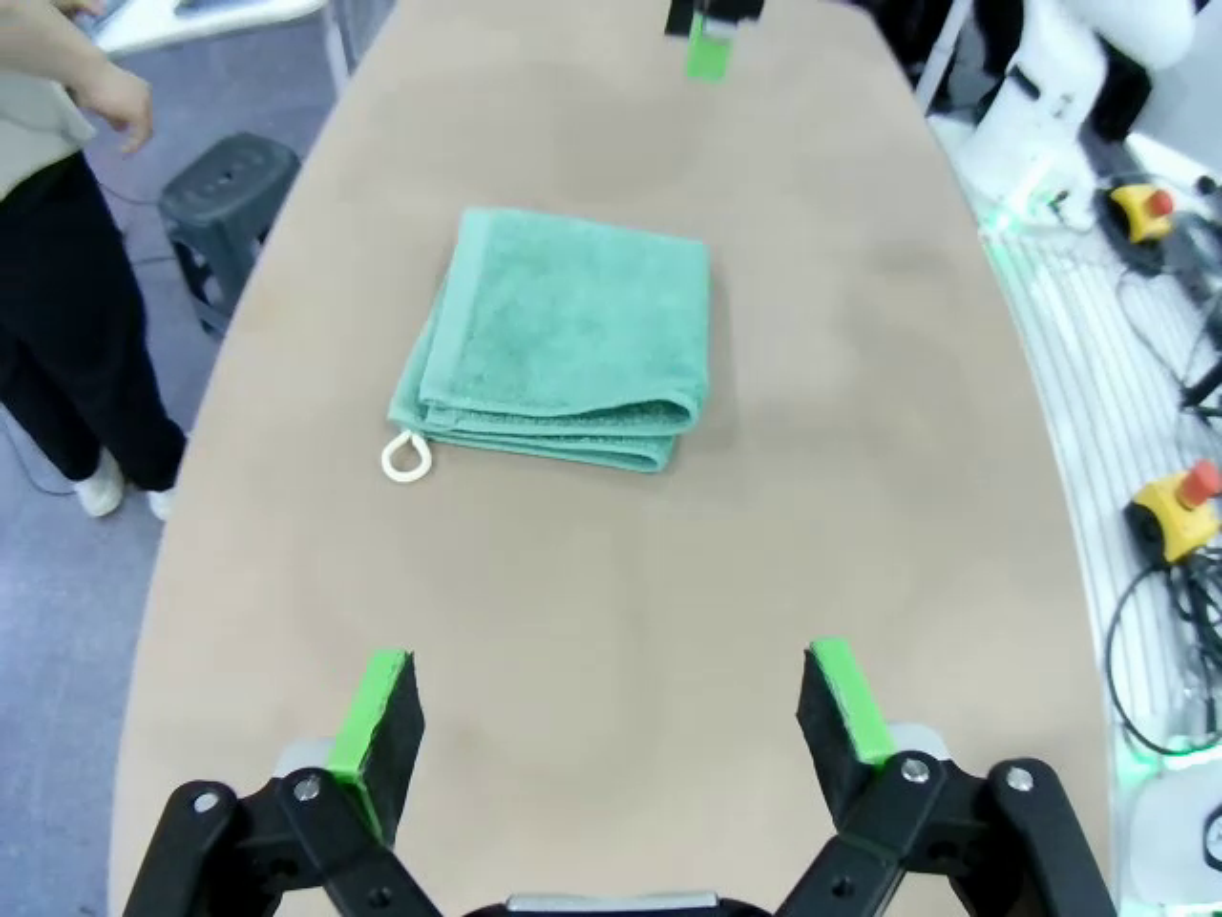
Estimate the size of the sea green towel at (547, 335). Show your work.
Real span ≈ 18.0 cm
Edge pixels: (430, 318), (708, 359)
Span in the image = √((708 − 430)² + (359 − 318)²) = 281 px
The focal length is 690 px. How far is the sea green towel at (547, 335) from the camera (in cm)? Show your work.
Depth = focal length × real span ÷ span in the image = 690 × 18.0 ÷ 281 = 44.2 cm
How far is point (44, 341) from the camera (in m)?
0.722
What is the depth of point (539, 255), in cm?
46.2
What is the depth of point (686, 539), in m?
0.386
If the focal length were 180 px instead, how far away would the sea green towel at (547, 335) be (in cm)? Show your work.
Depth = focal length × real span ÷ span in the image = 180 × 18.0 ÷ 281 = 11.5 cm
